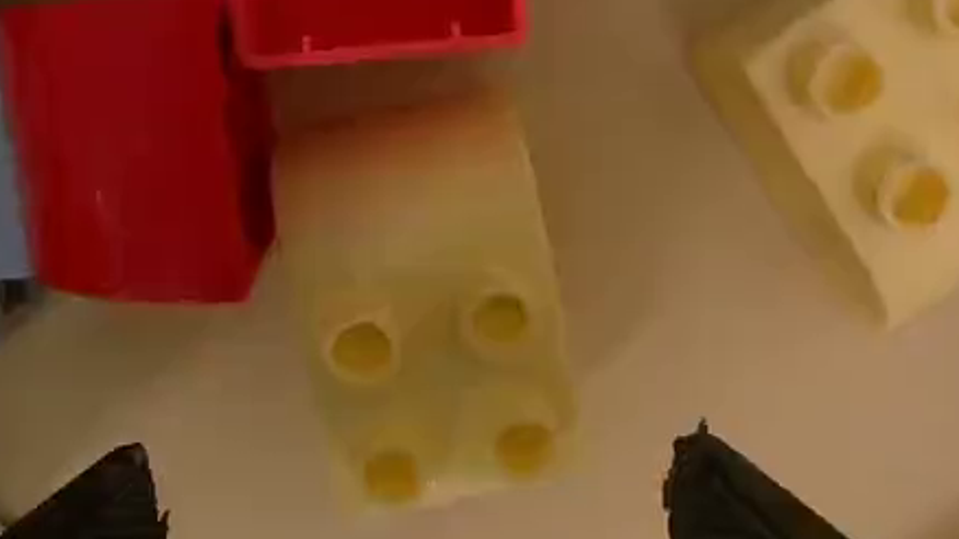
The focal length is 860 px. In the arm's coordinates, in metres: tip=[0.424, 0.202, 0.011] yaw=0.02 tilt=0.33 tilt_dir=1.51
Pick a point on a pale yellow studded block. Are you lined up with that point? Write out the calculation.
Pale yellow studded block: at (898, 115)
Where the gripper would land: (415, 453)
Error right in the picture ≈ 0.058 m
Error up in the picture ≈ 0.041 m
Picture right, in the arm's axes = (cos(yaw), sin(yaw)) = (cos(0.02), sin(0.02)) = (1.000, 0.020)
Picture up, in the arm's axes = (-sin(yaw), cos(yaw)) = (-0.020, 1.000)
Move = error right · picture right + error up · picture up = 0.058 · (1.000, 0.020) + 0.041 · (-0.020, 1.000) = (0.057, 0.042) m
Target = tip + move = (0.424, 0.202) + (0.057, 0.042) = (0.481, 0.244) m
Distance to move = √(0.057² + 0.042²) = 0.071 m
Lined up (within 0.02 m)? 0.071 ≥ 0.02, so no
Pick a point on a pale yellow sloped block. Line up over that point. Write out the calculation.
Pale yellow sloped block: at (428, 305)
Where the gripper would land: (415, 453)
Error right in the picture ≈ 0.001 m
Error up in the picture ≈ 0.019 m
Picture right, in the arm's axes = (cos(yaw), sin(yaw)) = (cos(0.02), sin(0.02)) = (1.000, 0.020)
Picture up, in the arm's axes = (-sin(yaw), cos(yaw)) = (-0.020, 1.000)
Move = error right · picture right + error up · picture up = 0.001 · (1.000, 0.020) + 0.019 · (-0.020, 1.000) = (0.001, 0.019) m
Target = tip + move = (0.424, 0.202) + (0.001, 0.019) = (0.425, 0.221) m
Distance to move = √(0.001² + 0.019²) = 0.019 m
Already lined up (within 0.02 m)? 0.019 < 0.02, so yes
